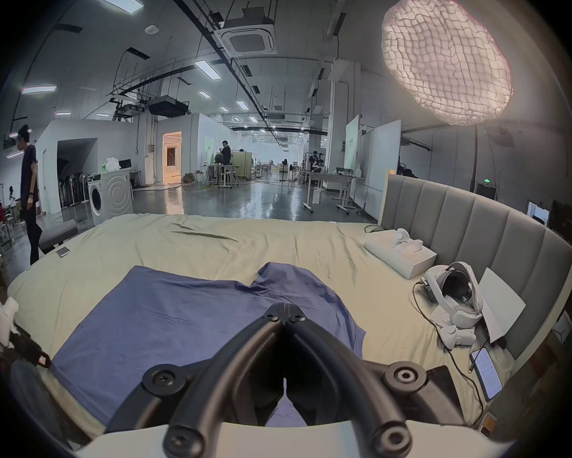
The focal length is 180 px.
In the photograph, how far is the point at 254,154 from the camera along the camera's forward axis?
6608 millimetres

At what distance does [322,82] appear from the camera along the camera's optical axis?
16.794 ft

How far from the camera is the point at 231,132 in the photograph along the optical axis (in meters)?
6.483

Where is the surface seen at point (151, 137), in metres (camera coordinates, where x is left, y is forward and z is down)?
(5.585, 5.245, -3.831)

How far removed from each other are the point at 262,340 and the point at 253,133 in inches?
302.35

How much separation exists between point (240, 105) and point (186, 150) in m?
2.912

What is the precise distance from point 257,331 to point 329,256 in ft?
2.023

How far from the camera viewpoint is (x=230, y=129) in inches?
253.35

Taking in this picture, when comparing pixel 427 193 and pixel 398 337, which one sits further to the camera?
pixel 427 193

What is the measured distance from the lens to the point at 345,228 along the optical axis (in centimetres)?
98.3

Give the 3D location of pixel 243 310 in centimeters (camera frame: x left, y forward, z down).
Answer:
(10.1, 38.1, 19.4)

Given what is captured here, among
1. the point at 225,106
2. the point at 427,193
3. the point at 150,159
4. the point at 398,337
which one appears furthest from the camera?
the point at 225,106

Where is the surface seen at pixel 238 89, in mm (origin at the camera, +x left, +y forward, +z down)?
(1854, 5402, -5531)

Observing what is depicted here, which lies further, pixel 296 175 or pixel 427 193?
pixel 296 175

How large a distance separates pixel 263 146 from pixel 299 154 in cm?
150.5

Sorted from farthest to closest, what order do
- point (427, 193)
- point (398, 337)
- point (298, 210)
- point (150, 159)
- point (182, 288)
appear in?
point (150, 159), point (298, 210), point (427, 193), point (182, 288), point (398, 337)

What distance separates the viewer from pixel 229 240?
28.85 inches

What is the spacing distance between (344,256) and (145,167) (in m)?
7.965

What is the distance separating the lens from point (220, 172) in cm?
579.8

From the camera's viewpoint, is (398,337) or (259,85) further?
(259,85)

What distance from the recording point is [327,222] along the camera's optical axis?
1.066m

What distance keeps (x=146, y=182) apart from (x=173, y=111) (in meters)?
3.056

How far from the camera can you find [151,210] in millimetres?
2973
